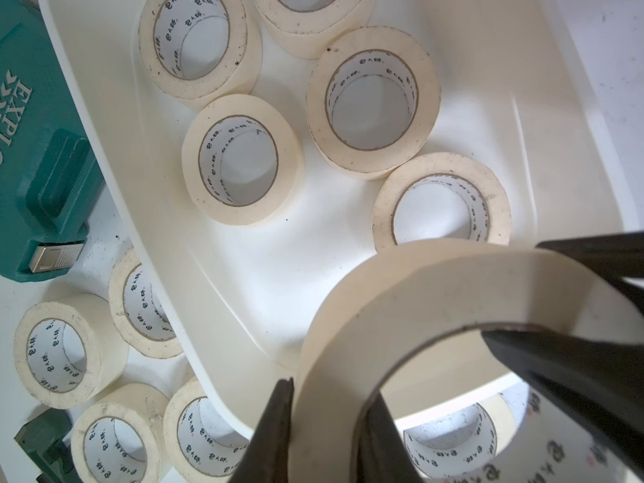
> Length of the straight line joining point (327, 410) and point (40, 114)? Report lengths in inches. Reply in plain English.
distance from point (327, 410) to point (40, 114) is roughly 15.1 inches
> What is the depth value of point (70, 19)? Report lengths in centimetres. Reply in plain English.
Measured from the camera, point (70, 19) is 23.6 centimetres away.
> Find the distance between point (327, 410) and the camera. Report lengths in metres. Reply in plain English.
Point (327, 410) is at a depth of 0.070 metres.
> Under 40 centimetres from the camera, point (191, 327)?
yes
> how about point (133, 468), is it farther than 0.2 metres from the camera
yes
